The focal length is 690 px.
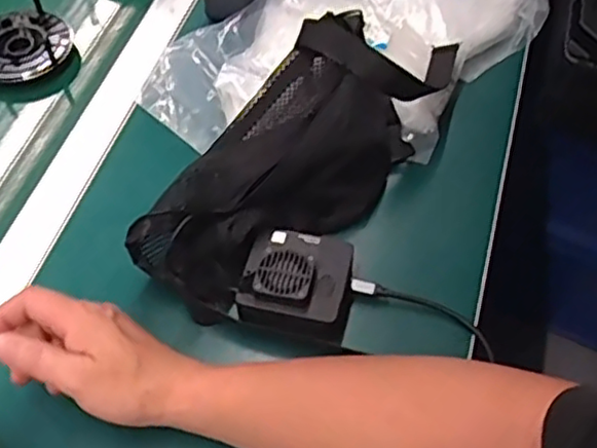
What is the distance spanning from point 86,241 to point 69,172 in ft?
0.24

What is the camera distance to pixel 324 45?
546mm

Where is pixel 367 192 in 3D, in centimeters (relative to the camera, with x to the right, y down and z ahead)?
(5.7, -2.5, 56.9)

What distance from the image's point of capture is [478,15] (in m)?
0.66

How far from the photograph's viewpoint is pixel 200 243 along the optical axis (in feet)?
1.68

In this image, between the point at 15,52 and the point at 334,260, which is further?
the point at 15,52

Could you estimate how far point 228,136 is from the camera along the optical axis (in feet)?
1.87

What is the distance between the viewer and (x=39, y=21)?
2.269 feet

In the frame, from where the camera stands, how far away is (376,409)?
1.332 ft

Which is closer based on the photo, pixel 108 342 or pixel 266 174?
pixel 108 342

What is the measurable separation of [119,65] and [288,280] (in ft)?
1.02

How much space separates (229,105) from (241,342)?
0.732 ft

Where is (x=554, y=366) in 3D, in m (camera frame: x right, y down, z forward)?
(0.495, 0.276, 1.311)

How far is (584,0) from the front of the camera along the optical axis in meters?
0.69

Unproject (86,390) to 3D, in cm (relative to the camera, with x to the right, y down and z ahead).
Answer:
(-13.2, 10.4, 41.9)

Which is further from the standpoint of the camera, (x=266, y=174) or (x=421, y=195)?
(x=421, y=195)

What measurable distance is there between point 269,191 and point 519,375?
0.22 m

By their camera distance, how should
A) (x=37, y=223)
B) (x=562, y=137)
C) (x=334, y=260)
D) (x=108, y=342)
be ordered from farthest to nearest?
(x=562, y=137)
(x=37, y=223)
(x=334, y=260)
(x=108, y=342)

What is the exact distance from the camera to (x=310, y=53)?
553 mm

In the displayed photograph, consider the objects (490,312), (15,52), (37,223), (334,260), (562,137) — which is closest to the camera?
(334,260)

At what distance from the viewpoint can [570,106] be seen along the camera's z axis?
797 mm

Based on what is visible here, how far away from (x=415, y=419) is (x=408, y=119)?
297mm

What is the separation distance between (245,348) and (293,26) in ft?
0.99
